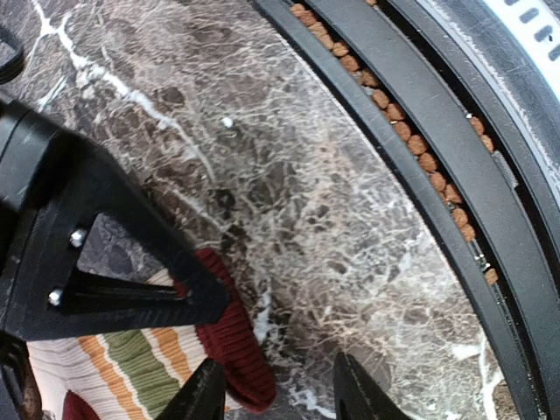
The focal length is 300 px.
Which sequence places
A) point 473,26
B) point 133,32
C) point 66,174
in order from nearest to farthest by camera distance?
point 66,174 < point 473,26 < point 133,32

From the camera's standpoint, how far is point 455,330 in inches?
4.13

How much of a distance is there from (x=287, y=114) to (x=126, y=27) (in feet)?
0.361

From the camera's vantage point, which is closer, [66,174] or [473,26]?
[66,174]

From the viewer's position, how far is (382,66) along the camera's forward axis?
107 mm

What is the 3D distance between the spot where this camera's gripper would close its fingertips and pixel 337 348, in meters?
0.035

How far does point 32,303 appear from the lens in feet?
0.210

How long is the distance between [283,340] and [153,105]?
0.123 m

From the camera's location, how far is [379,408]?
59 mm

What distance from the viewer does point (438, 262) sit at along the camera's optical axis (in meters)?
0.106

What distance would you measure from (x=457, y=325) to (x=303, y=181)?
0.090 metres

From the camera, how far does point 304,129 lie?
0.116 meters

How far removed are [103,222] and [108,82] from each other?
7.6 centimetres

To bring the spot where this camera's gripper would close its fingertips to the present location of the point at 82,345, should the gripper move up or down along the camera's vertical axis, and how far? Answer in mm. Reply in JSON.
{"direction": "down", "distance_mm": 27}

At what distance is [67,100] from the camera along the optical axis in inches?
5.70

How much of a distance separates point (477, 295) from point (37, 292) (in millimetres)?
157

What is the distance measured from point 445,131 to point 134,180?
140mm

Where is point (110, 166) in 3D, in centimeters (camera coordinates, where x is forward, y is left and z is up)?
(7.3, 4.4, 1.2)

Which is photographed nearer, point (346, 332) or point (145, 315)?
point (145, 315)

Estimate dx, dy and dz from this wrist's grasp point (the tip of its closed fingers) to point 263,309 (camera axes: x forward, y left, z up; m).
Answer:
(0.031, 0.006, 0.012)

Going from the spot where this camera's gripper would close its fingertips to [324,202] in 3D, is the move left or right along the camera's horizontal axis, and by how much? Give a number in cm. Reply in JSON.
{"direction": "right", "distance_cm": 1.7}

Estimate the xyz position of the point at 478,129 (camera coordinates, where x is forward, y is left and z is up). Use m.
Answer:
(0.102, -0.086, 0.034)

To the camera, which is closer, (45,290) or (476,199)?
(45,290)

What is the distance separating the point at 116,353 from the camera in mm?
137

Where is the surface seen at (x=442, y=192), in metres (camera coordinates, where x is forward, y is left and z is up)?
(0.111, -0.070, 0.008)

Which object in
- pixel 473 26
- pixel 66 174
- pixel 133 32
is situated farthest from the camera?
pixel 133 32

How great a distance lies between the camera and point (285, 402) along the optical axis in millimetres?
123
